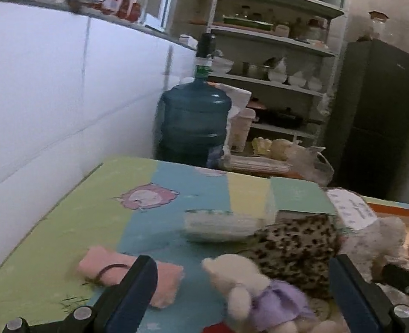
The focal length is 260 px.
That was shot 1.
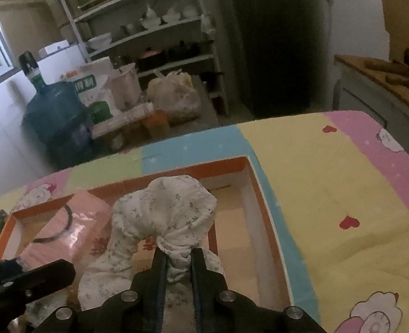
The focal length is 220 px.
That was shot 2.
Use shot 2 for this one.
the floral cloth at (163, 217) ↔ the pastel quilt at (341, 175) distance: 177 mm
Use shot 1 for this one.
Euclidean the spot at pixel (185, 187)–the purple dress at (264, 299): 258 mm
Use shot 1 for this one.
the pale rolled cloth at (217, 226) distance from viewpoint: 261 mm
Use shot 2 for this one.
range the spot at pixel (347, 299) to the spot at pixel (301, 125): 211 mm
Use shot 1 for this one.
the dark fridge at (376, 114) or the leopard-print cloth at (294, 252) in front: the leopard-print cloth
